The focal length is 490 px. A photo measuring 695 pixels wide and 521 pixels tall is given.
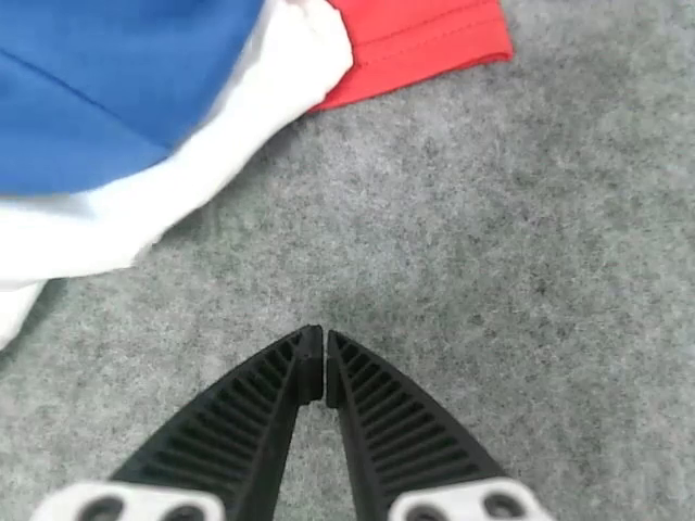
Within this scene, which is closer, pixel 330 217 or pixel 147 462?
pixel 147 462

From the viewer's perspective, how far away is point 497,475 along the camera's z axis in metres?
0.078

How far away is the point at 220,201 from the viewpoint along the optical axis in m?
0.142

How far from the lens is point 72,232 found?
122 mm

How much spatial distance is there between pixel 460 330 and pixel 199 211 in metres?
0.083

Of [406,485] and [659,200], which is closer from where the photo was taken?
[406,485]

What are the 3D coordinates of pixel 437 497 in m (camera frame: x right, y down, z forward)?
(0.011, 0.034, 0.071)

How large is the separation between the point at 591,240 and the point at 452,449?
8.6 cm

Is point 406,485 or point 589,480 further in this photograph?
point 589,480

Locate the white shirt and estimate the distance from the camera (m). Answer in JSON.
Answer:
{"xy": [163, 205], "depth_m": 0.128}

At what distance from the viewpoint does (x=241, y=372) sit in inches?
4.11

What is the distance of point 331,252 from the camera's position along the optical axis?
5.54 inches

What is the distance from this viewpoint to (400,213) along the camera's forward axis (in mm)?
142

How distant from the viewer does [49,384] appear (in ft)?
0.449

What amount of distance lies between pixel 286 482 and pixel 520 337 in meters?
0.076

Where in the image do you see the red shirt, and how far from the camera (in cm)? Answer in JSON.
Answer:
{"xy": [425, 37], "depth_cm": 14.1}

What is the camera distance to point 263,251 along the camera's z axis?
0.462 ft

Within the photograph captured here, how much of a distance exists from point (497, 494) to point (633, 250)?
3.86 inches

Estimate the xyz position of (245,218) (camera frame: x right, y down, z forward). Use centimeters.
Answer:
(-3.3, -1.2, 14.2)
